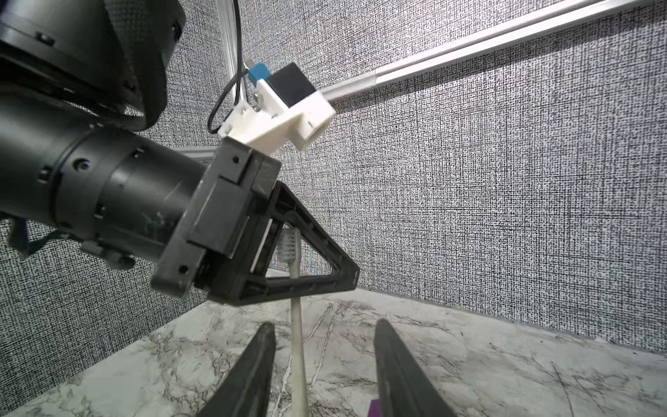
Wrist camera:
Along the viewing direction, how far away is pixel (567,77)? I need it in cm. 35.3 cm.
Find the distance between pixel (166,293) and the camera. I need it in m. Estimated at 0.085 m.
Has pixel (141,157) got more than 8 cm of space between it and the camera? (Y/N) Y
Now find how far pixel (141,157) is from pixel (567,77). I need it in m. About 0.541 m.
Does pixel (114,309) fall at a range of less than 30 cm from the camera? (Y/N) N
